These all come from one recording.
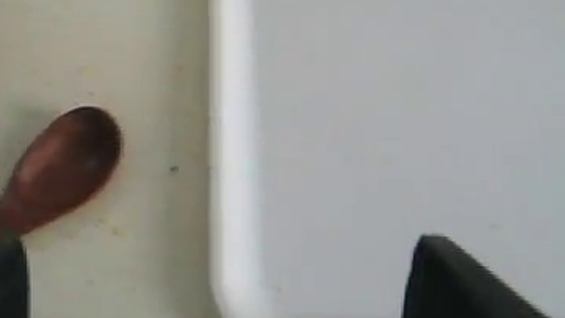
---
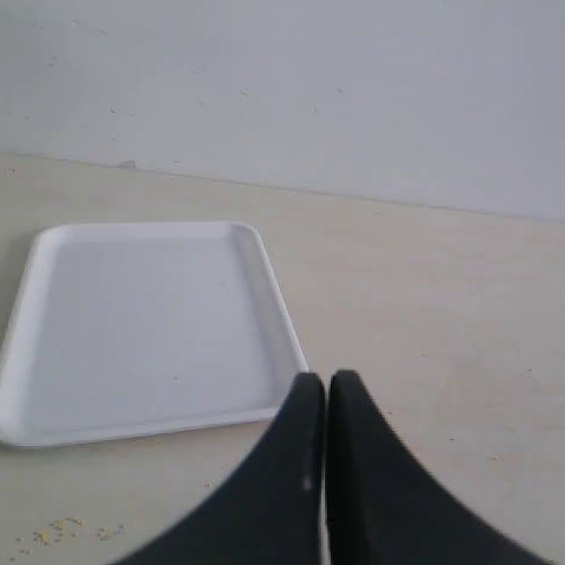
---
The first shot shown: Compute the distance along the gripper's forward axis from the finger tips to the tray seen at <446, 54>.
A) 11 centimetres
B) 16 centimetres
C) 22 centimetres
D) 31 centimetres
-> C
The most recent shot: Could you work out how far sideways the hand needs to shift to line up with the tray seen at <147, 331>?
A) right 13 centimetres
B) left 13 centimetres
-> B
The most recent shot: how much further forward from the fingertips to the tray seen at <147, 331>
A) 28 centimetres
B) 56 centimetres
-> A
